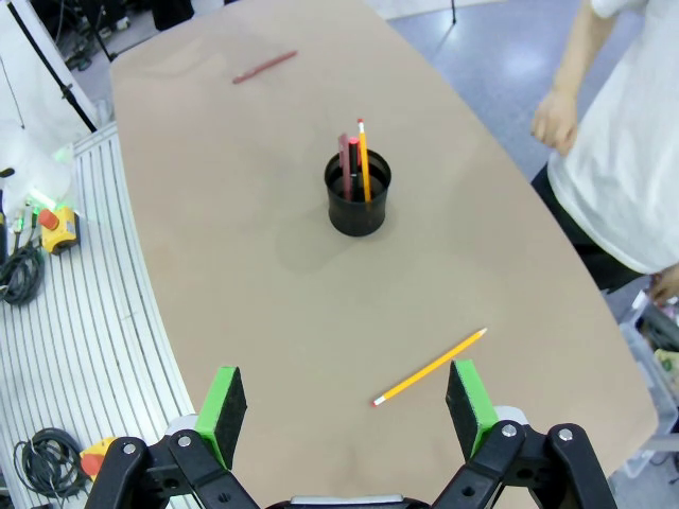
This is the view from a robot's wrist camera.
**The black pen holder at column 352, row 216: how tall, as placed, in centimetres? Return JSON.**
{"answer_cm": 9.0}

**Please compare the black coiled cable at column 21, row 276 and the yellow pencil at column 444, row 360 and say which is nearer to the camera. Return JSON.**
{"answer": "yellow pencil"}

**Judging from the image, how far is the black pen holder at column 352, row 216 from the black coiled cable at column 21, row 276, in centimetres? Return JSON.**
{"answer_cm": 78.0}

